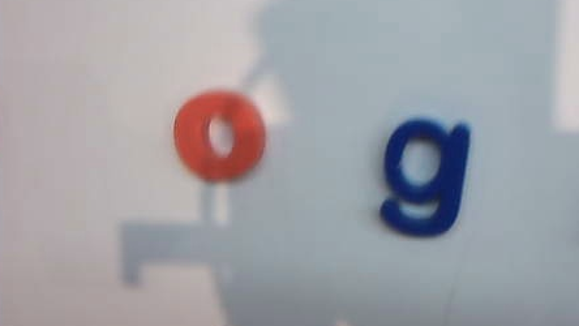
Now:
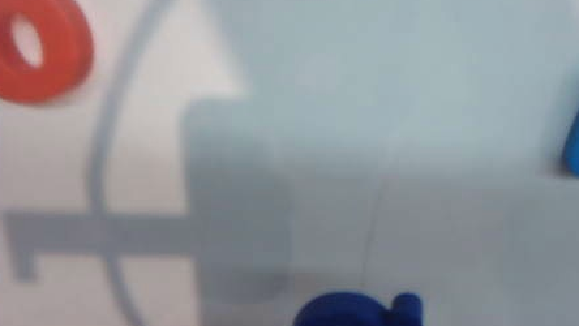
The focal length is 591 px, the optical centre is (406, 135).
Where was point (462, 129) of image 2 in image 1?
[525, 208]
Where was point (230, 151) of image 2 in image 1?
[352, 219]
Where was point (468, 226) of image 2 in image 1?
[528, 283]
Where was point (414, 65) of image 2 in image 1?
[491, 160]
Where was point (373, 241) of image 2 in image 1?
[454, 293]
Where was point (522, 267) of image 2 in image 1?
[569, 319]
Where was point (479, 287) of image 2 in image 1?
out of view
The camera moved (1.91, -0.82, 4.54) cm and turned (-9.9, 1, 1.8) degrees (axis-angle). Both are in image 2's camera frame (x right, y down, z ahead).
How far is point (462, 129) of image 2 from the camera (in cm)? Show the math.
Same point in image 1: (525, 208)
Lens distortion: small
Without the rotation = (525, 208) rotated by (9.9, -1, -1.8) degrees = (514, 102)
Shift in x = 514 − 462 = 52 px
Pixels from centre = 514 − 406 = 108 px
Depth = (focal length × move right − pixels from centre × move ahead) / shift = (591 × 1.91 − 108 × 4.54) / 52 = (1128.81 − 490.32) / 52 = 638.49 / 52 = 12.3 cm
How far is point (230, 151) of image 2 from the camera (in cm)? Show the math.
Same point in image 1: (352, 219)
Lens distortion: small
Without the rotation = (352, 219) rotated by (9.9, -1, -1.8) degrees = (343, 118)
Shift in x = 343 − 230 = 113 px
Pixels from centre = 343 − 406 = -63 px
Depth = (focal length × move right − pixels from centre × move ahead) / shift = (591 × 1.91 − (-63) × 4.54) / 113 = (1128.81 − (-286.02)) / 113 = 1414.83 / 113 = 12.5 cm
